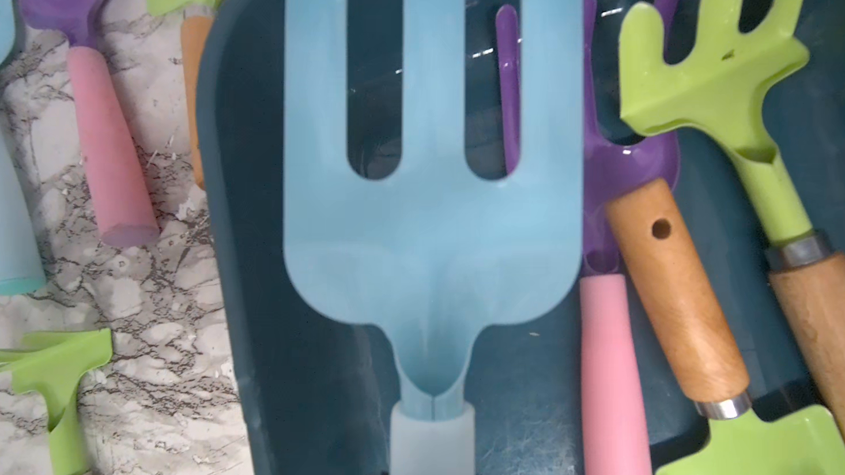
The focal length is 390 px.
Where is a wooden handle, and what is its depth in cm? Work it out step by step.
Position in the image: (644, 215)
Edge pixels: (632, 191), (722, 401)
Apparent span = √((722 - 632)² + (401 - 191)²) = 228 px
Real span ≈ 8.2 cm
Depth = focal length × real span / apparent span = 390 × 8.2 / 228 = 14.0 cm
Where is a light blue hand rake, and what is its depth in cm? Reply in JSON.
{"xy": [6, 253], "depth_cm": 21.0}
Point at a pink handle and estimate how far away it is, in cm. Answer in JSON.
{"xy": [113, 172], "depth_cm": 19.8}
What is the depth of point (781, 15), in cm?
14.3
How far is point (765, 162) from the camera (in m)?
0.15
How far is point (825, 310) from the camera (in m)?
0.14
